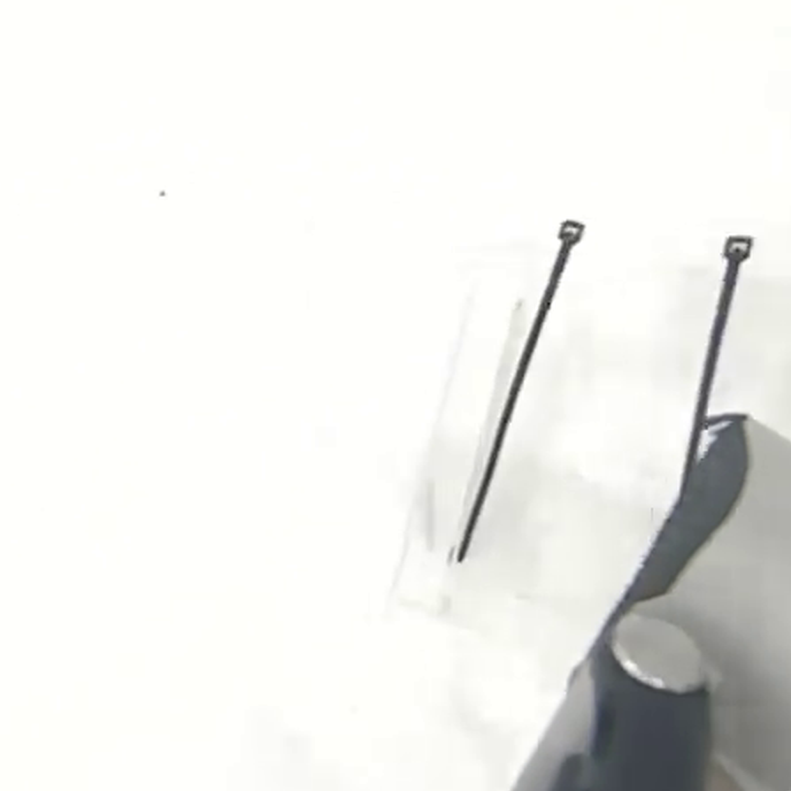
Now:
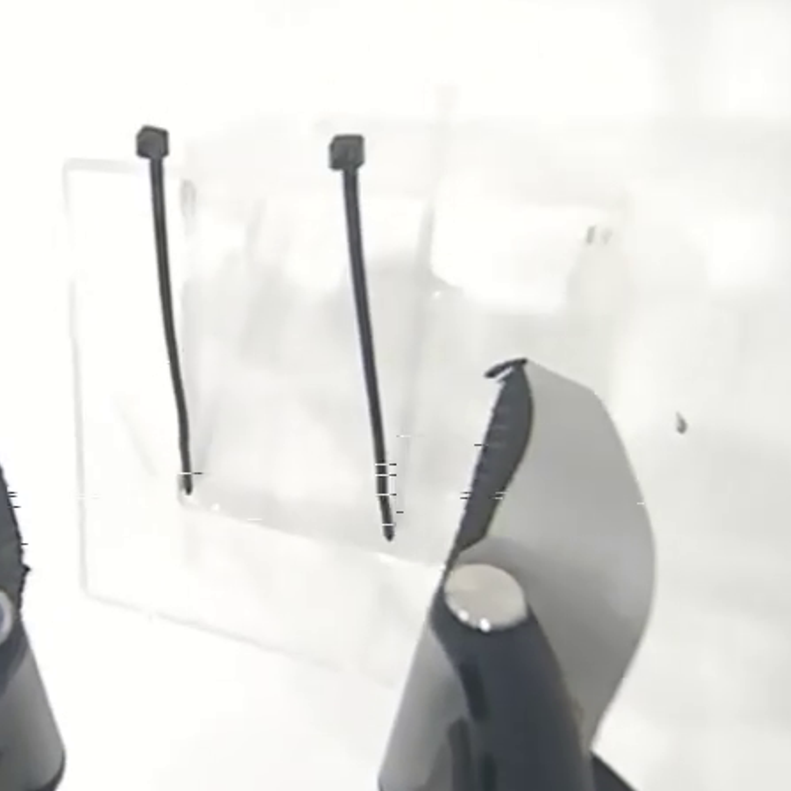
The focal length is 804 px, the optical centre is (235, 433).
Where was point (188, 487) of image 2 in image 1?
[460, 557]
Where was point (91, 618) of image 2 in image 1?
[322, 683]
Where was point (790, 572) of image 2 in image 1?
out of view
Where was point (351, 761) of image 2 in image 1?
out of view
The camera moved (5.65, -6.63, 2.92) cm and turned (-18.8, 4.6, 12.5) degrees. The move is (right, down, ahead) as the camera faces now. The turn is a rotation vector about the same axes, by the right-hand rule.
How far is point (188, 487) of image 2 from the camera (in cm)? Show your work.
Same point in image 1: (460, 557)
Lens distortion: small
Corrected for the turn = (460, 557) rotated by (18.8, -4.6, -12.5) degrees = (387, 248)
Parallax in y = 248 − 487 = -239 px
Pixels from centre = 248 − 433 = -185 px
Depth = (focal length × move down − pixels from centre × move ahead) / parallax = (804 × (-6.63) − (-185) × 2.92) / (-239) = (-5330.52 − (-540.2)) / (-239) = -4790.32 / (-239) = 20.0 cm
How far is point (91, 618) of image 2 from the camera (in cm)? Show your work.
Same point in image 1: (322, 683)
Lens distortion: small
Corrected for the turn = (322, 683) rotated by (18.8, -4.6, -12.5) degrees = (276, 396)
Parallax in y = 396 − 618 = -222 px
Pixels from centre = 396 − 433 = -37 px
Depth = (focal length × move down − pixels from centre × move ahead) / parallax = (804 × (-6.63) − (-37) × 2.92) / (-222) = (-5330.52 − (-108.04)) / (-222) = -5222.48 / (-222) = 23.5 cm
